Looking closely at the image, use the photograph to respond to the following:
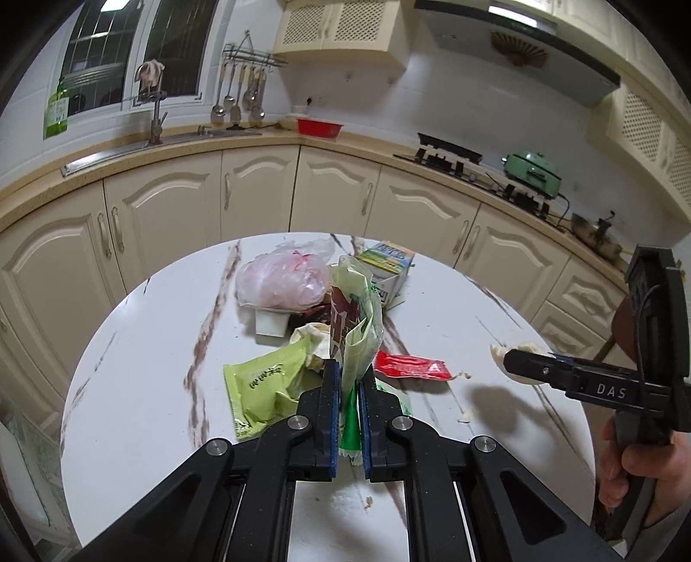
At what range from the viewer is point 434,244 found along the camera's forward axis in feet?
3.329

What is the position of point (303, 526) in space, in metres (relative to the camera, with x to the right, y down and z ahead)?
(-0.026, 0.141, 0.130)

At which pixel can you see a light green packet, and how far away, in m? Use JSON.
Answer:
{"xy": [264, 385], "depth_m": 0.179}

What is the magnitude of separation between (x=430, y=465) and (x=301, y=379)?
13.9cm

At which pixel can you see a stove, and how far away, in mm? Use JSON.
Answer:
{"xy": [449, 153], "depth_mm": 902}

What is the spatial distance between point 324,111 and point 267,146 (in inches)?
33.32

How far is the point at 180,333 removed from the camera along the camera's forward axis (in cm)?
22.8

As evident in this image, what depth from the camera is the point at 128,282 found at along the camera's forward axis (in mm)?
656

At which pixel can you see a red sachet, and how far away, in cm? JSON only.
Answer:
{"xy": [410, 365], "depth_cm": 23.8}

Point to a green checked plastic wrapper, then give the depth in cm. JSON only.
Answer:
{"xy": [356, 329], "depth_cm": 11.0}

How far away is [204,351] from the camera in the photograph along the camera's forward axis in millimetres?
219

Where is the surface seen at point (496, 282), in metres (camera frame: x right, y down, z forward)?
(0.591, -0.088, 0.952)

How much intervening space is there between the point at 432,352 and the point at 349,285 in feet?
0.619

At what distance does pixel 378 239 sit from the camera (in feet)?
3.688

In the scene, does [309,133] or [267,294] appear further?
[309,133]

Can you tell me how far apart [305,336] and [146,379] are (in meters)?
0.146

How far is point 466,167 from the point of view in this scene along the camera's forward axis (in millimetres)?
945

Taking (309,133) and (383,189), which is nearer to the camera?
(383,189)

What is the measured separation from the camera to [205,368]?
0.679 feet

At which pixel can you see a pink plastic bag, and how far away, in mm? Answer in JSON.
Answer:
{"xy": [281, 280], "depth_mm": 236}

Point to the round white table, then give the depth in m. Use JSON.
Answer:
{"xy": [151, 346], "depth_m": 0.207}

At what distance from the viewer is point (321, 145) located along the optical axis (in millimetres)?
1021
